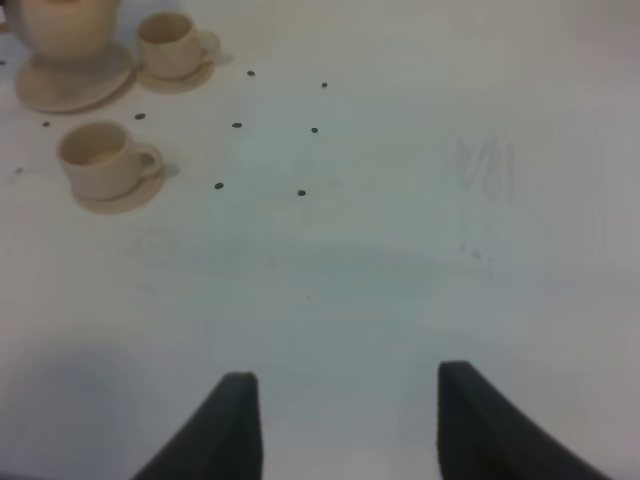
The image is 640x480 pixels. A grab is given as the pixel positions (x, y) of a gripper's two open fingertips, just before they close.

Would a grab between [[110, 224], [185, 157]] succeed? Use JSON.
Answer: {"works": false, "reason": "slips"}

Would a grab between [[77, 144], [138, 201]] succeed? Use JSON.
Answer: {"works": true}

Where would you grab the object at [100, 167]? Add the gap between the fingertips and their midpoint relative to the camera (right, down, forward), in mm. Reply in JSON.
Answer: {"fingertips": [[58, 176], [173, 162]], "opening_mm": 84, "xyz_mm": [-153, -54, 458]}

